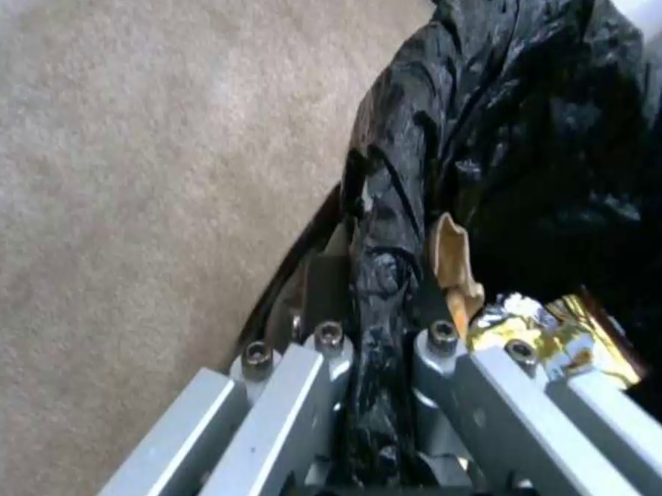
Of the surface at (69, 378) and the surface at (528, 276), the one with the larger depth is the surface at (69, 378).
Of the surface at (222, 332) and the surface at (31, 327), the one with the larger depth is the surface at (222, 332).
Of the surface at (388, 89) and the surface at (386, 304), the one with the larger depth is the surface at (388, 89).
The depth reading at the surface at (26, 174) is 0.331 m.
